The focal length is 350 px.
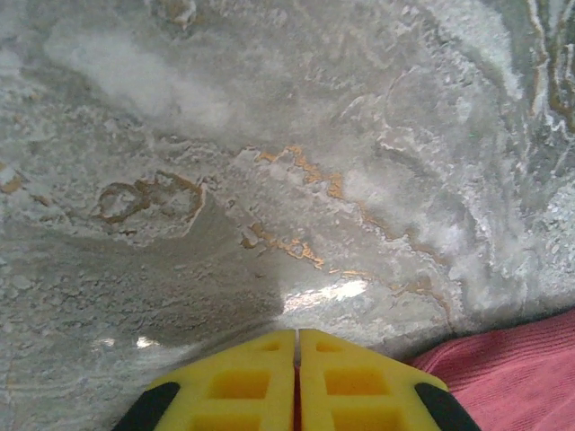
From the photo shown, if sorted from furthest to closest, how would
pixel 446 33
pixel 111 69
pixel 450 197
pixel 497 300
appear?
pixel 497 300 → pixel 450 197 → pixel 446 33 → pixel 111 69

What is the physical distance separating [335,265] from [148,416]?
6.0 cm

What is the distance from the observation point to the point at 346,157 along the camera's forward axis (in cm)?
8.9

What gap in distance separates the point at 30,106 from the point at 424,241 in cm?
10.4

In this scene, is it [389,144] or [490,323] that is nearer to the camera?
[389,144]

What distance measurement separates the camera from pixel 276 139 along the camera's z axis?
0.081 metres

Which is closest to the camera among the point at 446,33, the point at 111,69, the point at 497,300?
the point at 111,69

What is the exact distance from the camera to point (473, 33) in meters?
0.089

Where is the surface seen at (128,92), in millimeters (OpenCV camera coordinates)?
(-31, -24, 67)

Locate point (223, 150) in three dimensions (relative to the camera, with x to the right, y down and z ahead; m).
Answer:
(-0.015, -0.014, 0.078)

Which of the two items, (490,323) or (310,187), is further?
(490,323)

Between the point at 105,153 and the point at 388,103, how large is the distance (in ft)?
0.216

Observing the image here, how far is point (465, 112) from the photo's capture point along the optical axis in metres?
0.098

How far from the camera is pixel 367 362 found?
7.1 centimetres

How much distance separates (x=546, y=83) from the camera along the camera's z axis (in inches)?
4.11

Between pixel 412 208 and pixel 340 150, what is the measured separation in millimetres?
32

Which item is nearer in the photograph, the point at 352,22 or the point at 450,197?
the point at 352,22

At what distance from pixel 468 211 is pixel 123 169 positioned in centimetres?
10.0

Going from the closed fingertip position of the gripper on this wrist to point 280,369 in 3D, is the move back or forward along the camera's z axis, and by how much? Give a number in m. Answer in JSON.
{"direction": "back", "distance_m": 0.024}

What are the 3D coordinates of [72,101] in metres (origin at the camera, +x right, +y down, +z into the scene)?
(-0.041, -0.021, 0.064)

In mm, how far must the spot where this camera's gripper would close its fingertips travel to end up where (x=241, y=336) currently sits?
16

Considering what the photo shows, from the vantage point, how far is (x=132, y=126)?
0.069 m

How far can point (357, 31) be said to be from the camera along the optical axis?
79mm

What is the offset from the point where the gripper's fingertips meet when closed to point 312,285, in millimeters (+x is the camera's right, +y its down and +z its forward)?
(4, -15, 7)

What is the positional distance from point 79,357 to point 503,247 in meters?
0.135

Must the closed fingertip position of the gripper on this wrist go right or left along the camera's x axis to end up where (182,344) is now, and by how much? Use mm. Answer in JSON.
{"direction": "left", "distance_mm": 30}

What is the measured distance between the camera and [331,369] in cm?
7.0
